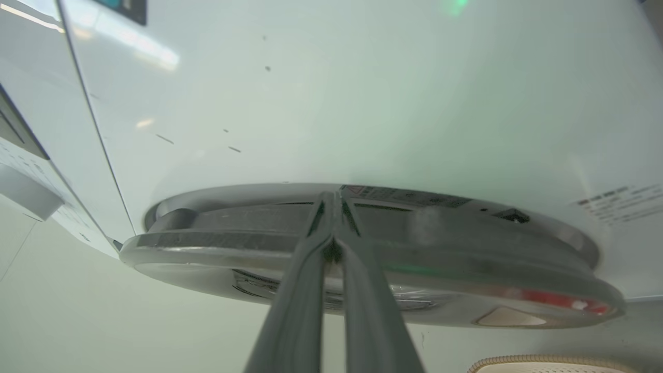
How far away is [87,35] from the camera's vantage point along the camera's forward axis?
0.084 metres

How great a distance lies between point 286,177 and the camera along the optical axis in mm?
134

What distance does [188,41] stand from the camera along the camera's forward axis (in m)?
0.081

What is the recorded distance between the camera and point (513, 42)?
0.073 meters

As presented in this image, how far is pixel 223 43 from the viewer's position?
8.0cm

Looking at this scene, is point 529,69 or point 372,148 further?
point 372,148

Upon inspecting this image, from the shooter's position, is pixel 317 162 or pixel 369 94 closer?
pixel 369 94

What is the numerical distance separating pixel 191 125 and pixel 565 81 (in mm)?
143

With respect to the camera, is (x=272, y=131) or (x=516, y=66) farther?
(x=272, y=131)

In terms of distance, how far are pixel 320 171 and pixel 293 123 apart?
33 millimetres

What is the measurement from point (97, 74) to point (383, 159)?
0.400 ft

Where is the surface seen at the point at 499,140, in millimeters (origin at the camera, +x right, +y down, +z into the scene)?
(70, -17, 104)

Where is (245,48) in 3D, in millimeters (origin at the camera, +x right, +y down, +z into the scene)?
(-26, -42, 81)

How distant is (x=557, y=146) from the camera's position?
10.4 cm

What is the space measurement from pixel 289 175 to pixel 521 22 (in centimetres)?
10.7

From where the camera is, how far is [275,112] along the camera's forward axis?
102 mm

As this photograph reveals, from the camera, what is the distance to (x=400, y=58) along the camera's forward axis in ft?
0.260

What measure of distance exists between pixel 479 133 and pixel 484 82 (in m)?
0.024

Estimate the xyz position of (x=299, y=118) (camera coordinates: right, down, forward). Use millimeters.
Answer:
(-12, -26, 103)

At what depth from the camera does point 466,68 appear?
80 mm
